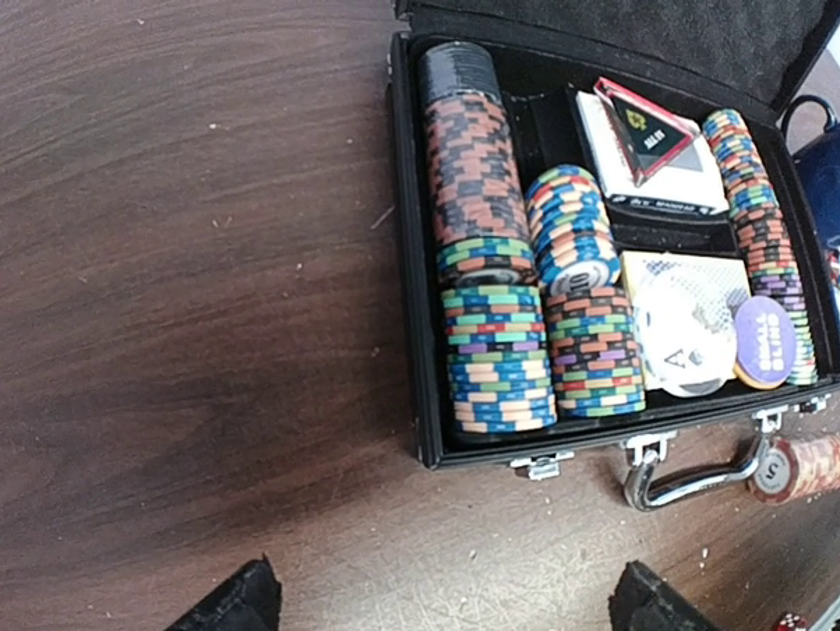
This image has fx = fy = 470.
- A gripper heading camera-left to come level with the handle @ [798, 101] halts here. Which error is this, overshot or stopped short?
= overshot
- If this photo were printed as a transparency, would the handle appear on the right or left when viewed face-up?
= right
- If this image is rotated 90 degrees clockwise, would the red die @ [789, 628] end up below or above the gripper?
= below
